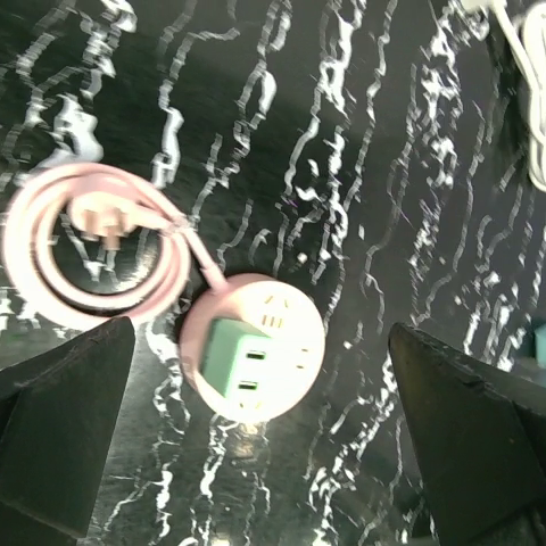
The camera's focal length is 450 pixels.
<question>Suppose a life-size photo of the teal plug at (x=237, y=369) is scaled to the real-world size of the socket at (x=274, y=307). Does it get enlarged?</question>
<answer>yes</answer>
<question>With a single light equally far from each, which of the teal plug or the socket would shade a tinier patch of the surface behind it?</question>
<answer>the teal plug</answer>
